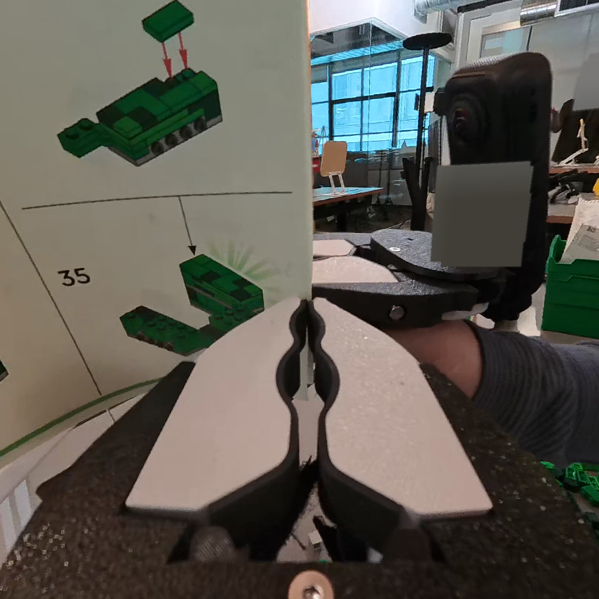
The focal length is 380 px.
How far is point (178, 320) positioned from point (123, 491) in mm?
86

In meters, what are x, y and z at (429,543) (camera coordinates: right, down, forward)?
(0.020, 0.038, 0.056)

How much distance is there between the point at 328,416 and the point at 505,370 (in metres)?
0.167

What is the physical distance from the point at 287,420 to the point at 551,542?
48 mm

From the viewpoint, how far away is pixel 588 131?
11.182ft

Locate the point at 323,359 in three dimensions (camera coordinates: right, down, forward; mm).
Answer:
(6, 16, 99)

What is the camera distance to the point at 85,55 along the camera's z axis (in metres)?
0.106

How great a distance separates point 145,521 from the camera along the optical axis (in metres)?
0.060

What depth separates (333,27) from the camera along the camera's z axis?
4.687m

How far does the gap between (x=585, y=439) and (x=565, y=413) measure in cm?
2.6

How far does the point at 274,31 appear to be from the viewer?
0.104 meters

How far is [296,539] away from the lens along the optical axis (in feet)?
0.961

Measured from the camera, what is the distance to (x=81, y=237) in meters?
0.130

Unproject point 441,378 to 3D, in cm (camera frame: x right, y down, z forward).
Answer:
(3.4, 1.9, 9.0)

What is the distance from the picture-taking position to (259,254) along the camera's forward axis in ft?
0.437

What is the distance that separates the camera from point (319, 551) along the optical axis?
28.3 centimetres
